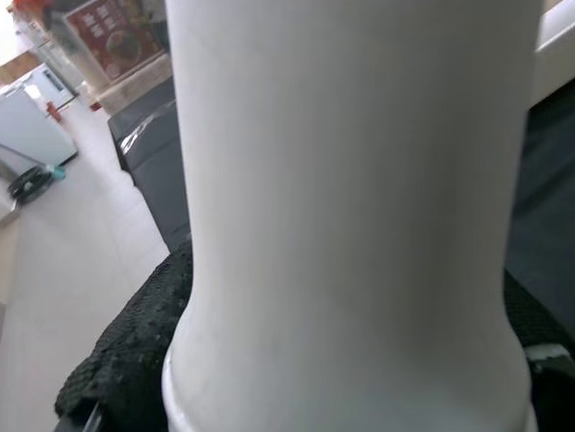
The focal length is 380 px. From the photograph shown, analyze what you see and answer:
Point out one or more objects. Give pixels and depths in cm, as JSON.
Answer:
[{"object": "leg", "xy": [349, 179], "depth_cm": 5.3}]

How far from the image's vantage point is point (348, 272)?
0.06 m

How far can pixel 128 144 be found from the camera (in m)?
0.58

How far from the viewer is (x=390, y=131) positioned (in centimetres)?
5.2

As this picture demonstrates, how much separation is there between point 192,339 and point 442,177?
0.158ft

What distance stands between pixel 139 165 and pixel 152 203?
0.13 meters

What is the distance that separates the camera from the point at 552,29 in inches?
8.94

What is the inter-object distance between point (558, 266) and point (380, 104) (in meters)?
0.16

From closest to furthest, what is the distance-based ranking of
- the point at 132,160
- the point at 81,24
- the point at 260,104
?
the point at 260,104 → the point at 132,160 → the point at 81,24

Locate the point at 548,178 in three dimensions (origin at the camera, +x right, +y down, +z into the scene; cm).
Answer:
(14.1, -2.0, 20.1)

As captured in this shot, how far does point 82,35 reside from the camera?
3.182 ft

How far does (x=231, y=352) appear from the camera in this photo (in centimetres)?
6.2

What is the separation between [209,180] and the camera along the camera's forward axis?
2.38 inches

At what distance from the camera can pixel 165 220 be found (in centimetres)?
35.3

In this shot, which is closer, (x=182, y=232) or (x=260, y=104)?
(x=260, y=104)

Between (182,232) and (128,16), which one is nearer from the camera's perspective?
(182,232)

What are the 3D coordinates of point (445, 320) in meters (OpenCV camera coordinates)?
(0.026, 0.017, 0.061)
